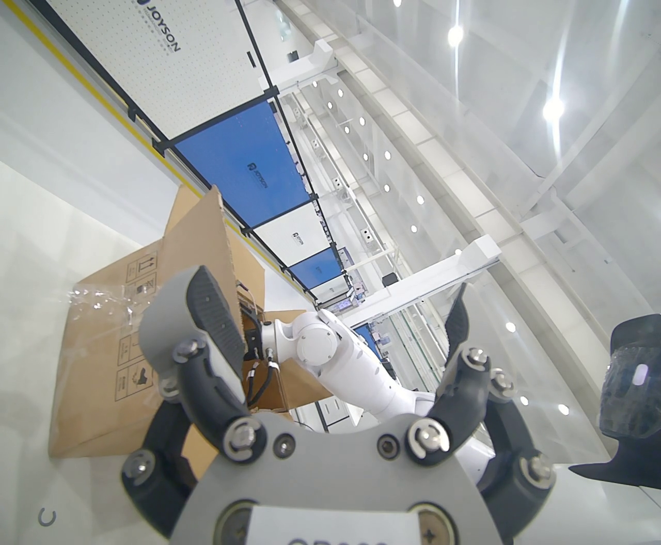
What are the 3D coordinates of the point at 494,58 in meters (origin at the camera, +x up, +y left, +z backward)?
(2.954, -2.169, -3.137)

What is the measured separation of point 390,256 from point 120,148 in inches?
243.46

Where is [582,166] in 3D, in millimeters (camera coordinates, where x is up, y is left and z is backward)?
(1329, -3072, -2847)

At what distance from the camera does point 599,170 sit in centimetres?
266.2

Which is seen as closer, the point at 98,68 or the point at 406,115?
the point at 98,68

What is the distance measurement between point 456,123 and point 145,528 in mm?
5664

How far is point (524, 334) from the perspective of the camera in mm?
4465

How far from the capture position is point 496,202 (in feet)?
14.298

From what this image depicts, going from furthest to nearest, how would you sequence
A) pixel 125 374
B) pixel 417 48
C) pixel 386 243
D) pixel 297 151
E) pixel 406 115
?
pixel 386 243 > pixel 406 115 > pixel 417 48 > pixel 297 151 > pixel 125 374

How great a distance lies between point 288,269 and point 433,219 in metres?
3.372

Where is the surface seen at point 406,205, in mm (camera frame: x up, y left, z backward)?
(1790, -1863, -6564)

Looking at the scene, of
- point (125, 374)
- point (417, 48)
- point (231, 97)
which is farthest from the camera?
point (417, 48)

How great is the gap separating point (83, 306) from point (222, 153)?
8.421 ft

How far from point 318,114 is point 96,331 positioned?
8404 millimetres

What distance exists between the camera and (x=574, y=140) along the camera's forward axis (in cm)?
275.7

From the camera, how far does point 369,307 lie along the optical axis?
5.328 m

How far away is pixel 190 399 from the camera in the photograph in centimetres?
7.1

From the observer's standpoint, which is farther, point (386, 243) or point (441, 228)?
point (386, 243)

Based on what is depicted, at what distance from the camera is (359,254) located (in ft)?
22.146

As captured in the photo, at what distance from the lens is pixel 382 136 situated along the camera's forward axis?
6.024 meters

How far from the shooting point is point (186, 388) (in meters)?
0.072

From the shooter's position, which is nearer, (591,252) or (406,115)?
(591,252)

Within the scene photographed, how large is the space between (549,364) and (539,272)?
1.788 meters
